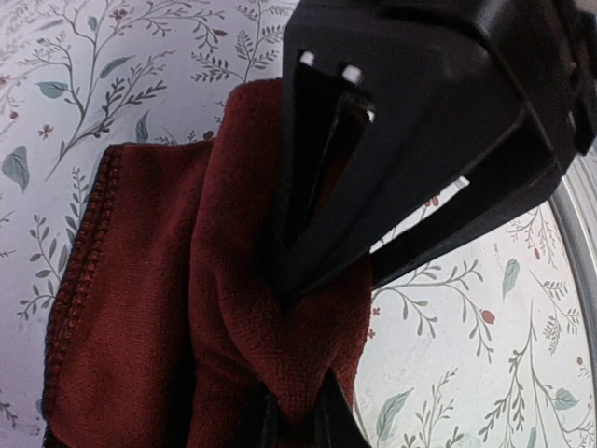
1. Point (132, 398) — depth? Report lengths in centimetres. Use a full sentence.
The distance between the lens and point (132, 398) is 8.7 centimetres.
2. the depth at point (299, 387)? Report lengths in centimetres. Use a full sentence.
In camera coordinates, point (299, 387) has a depth of 7.0 centimetres.
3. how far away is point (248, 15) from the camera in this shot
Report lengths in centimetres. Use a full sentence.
In camera coordinates, point (248, 15) has a depth of 21.2 centimetres.
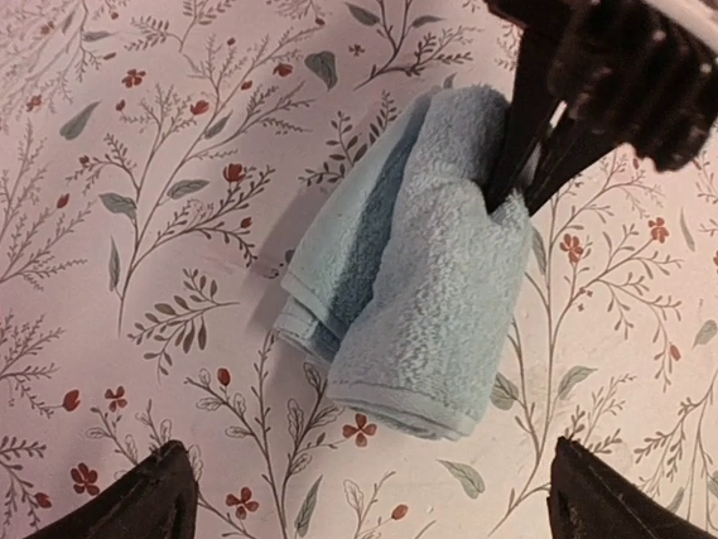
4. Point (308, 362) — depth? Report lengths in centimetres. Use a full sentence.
The distance between the lens and point (308, 362) is 18.8 centimetres.
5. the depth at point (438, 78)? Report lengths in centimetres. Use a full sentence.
In camera coordinates, point (438, 78) has a depth of 24.7 centimetres.
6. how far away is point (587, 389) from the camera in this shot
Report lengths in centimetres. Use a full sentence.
In camera coordinates, point (587, 389) has a depth of 19.2 centimetres.
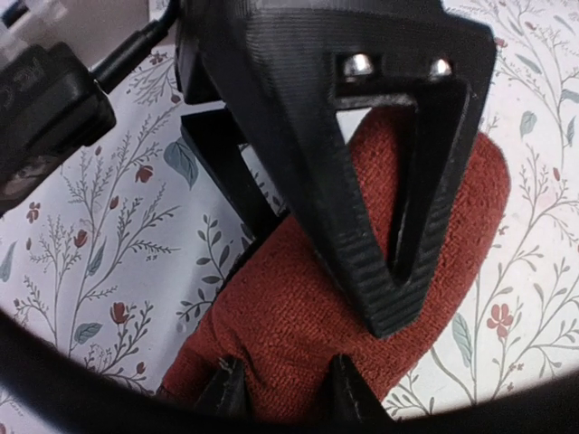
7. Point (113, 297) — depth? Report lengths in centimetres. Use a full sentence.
The distance between the lens and point (113, 297) is 14.0 centimetres.
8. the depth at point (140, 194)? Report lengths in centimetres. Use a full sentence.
In camera coordinates, point (140, 194) has a depth of 15.7 centimetres.
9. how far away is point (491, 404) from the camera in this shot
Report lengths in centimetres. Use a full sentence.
In camera coordinates, point (491, 404) has a depth of 10.1 centimetres.
